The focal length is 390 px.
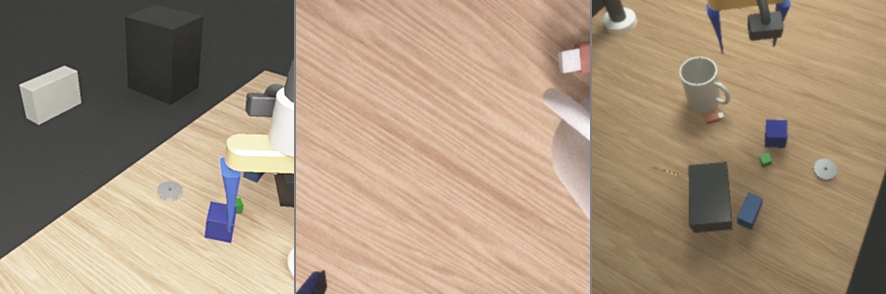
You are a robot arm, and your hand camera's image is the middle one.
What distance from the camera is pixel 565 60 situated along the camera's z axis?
239 millimetres

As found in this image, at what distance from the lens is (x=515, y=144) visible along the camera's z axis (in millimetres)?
268

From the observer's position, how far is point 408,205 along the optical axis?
281 millimetres

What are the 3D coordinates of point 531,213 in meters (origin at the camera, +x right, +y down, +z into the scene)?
(0.064, 0.048, 0.285)

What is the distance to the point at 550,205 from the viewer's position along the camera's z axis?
0.927 feet

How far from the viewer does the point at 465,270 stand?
29.9cm

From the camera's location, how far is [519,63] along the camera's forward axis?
250 mm

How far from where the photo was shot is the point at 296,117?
0.260 meters

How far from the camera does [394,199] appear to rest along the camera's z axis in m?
0.280

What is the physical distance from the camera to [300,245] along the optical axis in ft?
0.955

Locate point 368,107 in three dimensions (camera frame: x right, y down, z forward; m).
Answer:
(-0.050, -0.026, 0.258)

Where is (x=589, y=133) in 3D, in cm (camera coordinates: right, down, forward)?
(6.7, -0.6, 18.0)
